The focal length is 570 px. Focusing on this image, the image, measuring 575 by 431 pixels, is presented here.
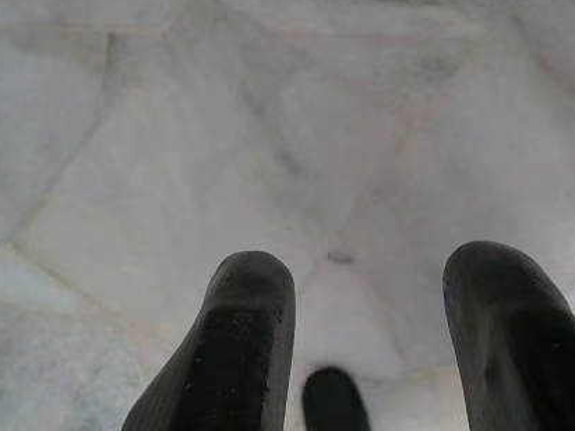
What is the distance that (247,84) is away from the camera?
69.7cm

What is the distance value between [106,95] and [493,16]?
47.8cm

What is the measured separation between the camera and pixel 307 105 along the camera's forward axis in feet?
2.25

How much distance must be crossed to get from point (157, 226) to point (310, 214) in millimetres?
180

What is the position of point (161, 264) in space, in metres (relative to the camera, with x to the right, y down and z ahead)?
(-0.146, 0.057, 0.670)

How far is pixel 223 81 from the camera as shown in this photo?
700 mm

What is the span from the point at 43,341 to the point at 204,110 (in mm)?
325

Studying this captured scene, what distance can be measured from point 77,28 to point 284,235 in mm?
359

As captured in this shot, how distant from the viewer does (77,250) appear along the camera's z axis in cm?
67.9

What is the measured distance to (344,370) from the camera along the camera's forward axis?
640 millimetres

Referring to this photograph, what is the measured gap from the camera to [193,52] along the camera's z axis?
0.71 metres

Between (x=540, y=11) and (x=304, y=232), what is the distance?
39.7 cm

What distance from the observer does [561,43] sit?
67.9cm

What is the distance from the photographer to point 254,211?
0.67 meters

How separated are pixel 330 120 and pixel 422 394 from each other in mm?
338

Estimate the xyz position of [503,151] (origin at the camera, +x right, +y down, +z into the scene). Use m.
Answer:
(0.257, -0.077, 0.664)

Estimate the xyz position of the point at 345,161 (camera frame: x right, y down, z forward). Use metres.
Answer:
(0.069, -0.064, 0.674)

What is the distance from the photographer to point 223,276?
103mm

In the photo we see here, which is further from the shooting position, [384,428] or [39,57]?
[39,57]
